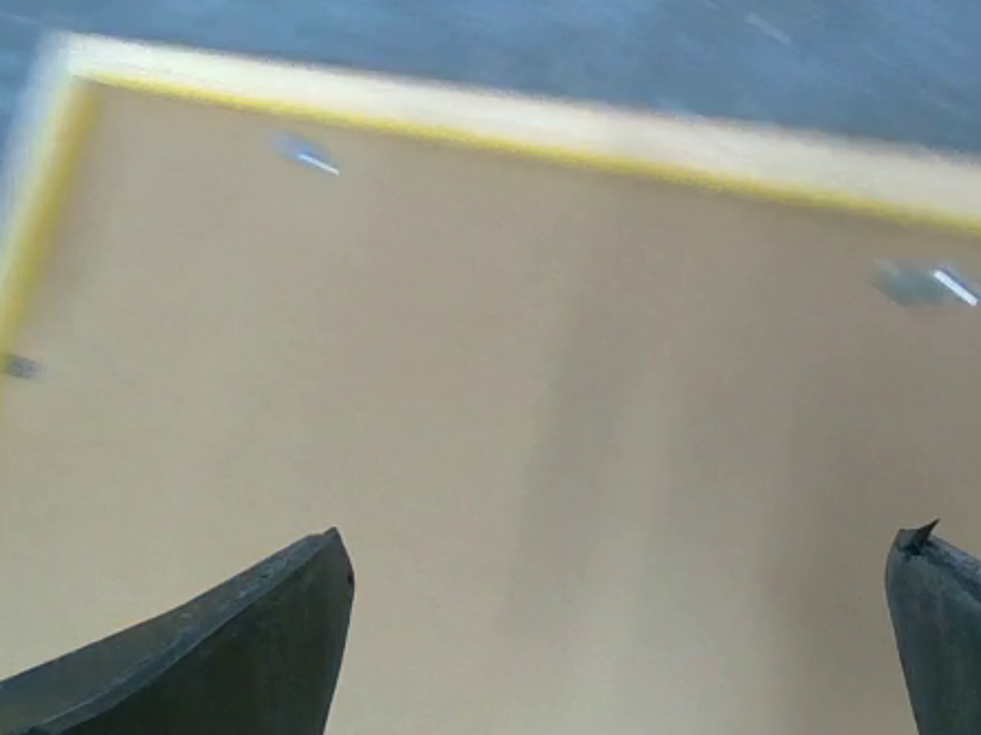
Forward gap along the approach axis between gripper tips and the brown backing board located at 579,401 in meters? 0.11 m.
In order to align with the brown backing board located at 579,401, should the arm translate left or right? Left.
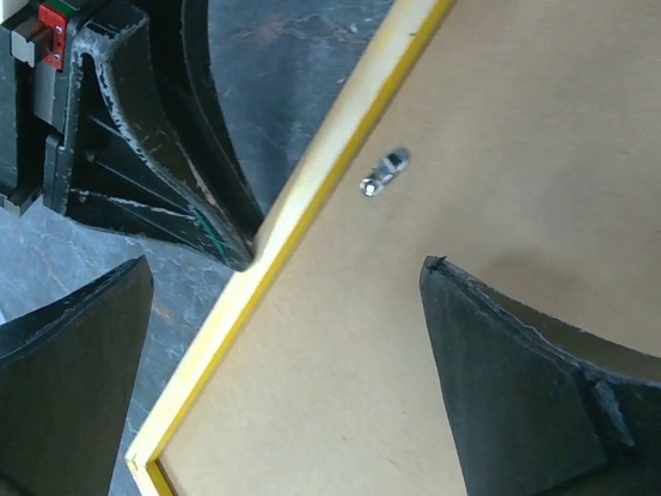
Forward gap along the approach axis between gripper tips and the rail located at 348,115 in meters? 0.07 m.
In order to align with the rail located at 348,115, should the arm translate left or right? Right.
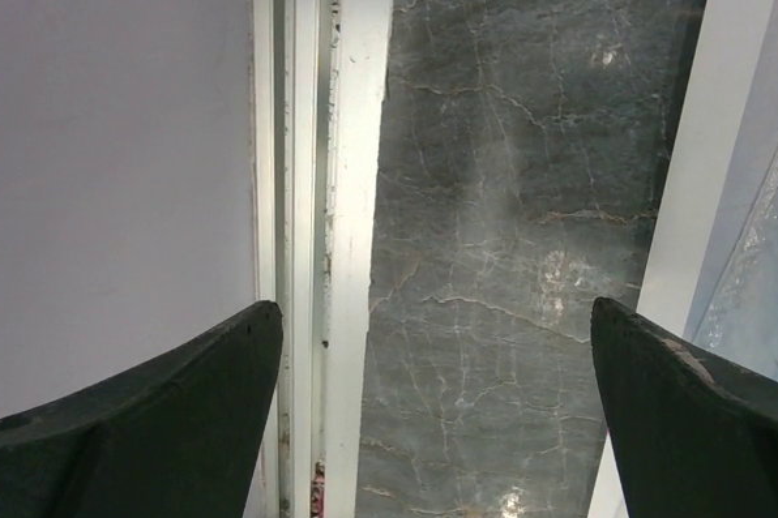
Forward gap along the approach axis between gripper tips and the metal rail located at 336,188 in meters? 0.07 m.
In order to align with the metal rail located at 336,188, should the arm translate left or right? Left.
